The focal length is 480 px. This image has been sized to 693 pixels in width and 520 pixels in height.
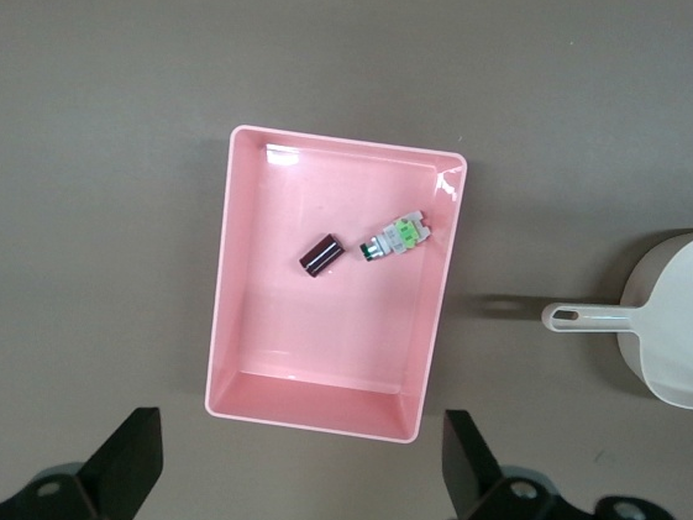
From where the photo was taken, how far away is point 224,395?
570 mm

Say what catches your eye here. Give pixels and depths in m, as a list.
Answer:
- dark maroon block [323, 256]: 0.578 m
- pink bin [220, 277]: 0.506 m
- beige dustpan [681, 327]: 0.573 m

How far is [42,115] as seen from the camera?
0.573 metres

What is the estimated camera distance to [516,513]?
99 mm

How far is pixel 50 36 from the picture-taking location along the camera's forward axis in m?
0.557

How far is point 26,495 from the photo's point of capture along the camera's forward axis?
101 mm

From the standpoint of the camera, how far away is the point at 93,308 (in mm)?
616

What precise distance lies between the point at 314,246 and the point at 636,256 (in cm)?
40.4

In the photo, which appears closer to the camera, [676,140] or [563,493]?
[676,140]

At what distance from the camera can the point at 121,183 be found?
58.8 centimetres

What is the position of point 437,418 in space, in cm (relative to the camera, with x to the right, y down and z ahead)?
(12.2, 21.2, 64.4)

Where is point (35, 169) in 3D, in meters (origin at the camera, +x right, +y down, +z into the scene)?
(-0.391, -0.113, 0.585)

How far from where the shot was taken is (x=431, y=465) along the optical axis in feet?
2.153

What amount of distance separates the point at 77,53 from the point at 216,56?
0.556ft

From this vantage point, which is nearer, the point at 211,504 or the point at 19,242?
the point at 19,242

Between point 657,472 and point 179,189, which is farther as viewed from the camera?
point 657,472

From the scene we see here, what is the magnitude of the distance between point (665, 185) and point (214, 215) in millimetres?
557

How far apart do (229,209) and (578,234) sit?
42.5 centimetres
